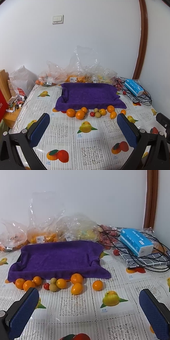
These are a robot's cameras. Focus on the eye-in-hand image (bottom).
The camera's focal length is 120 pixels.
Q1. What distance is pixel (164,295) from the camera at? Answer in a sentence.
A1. Pixel (164,295) sits 32.2 cm from the camera.

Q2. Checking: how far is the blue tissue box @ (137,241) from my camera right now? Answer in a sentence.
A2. The blue tissue box @ (137,241) has a depth from the camera of 47.7 cm.

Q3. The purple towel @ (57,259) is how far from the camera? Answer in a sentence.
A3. Looking through the camera, the purple towel @ (57,259) is about 51.7 cm away.

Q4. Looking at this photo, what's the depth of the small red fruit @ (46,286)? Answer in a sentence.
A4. The distance between the camera and the small red fruit @ (46,286) comes out to 37.8 cm.

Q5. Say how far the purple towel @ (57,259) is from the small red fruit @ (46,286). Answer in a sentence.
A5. The purple towel @ (57,259) and the small red fruit @ (46,286) sit about 16.2 cm from each other.

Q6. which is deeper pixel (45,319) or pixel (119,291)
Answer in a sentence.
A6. Out of pixel (45,319) and pixel (119,291), the one further from the camera is pixel (119,291).

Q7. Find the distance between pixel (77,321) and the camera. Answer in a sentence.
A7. The distance between the camera and pixel (77,321) comes out to 28.7 cm.

